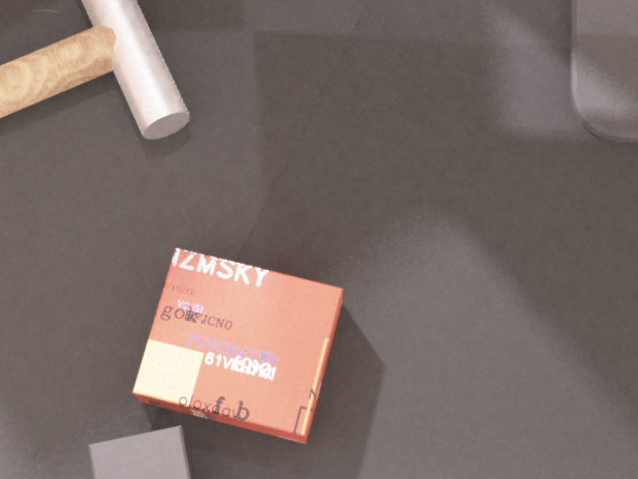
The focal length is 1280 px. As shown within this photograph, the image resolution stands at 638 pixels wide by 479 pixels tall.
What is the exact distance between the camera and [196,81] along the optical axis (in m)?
0.697

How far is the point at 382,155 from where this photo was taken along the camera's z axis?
0.685 metres

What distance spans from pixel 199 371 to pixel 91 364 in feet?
0.213

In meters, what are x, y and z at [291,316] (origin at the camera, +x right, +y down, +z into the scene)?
(-0.014, 0.038, 0.631)

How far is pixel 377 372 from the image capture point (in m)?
0.653

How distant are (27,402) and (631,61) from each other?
0.364 m

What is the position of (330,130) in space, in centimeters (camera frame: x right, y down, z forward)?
(0.6, -5.8, 68.9)

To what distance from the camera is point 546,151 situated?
68.6 centimetres

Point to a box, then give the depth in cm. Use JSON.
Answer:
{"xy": [239, 345], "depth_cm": 62.7}

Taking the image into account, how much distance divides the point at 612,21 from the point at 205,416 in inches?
11.96

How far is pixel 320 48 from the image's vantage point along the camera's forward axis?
0.703m

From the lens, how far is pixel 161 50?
702 millimetres

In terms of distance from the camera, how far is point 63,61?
26.50 inches

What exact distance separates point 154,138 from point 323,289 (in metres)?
0.129

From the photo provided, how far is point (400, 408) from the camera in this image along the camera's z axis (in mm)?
648
